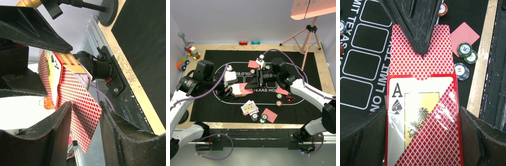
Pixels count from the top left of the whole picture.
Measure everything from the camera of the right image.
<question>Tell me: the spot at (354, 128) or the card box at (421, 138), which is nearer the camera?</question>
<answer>Of the two, the spot at (354, 128) and the card box at (421, 138), the one nearest the camera is the spot at (354, 128).</answer>
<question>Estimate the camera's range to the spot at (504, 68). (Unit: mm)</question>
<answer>The spot at (504, 68) lies at roughly 391 mm from the camera.</answer>
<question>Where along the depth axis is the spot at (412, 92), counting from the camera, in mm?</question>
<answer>The range from the camera to the spot at (412, 92) is 132 mm.</answer>
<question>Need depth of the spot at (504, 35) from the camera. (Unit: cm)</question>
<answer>Relative to the camera, the spot at (504, 35) sits at a depth of 40.5 cm.</answer>
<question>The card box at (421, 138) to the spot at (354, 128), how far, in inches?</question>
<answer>A string stretched from the card box at (421, 138) to the spot at (354, 128) would measure 2.1 in.</answer>
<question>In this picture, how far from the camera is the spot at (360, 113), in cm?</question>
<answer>In camera coordinates, the spot at (360, 113) has a depth of 39.5 cm.</answer>
